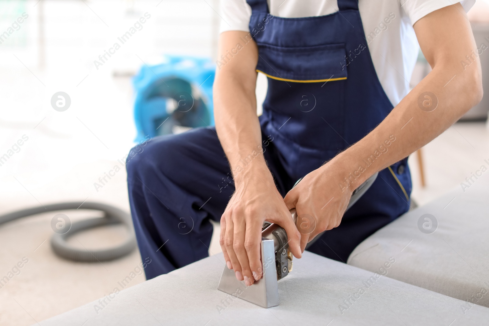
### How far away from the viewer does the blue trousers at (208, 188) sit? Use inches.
47.3 in

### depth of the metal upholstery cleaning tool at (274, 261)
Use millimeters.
897 mm

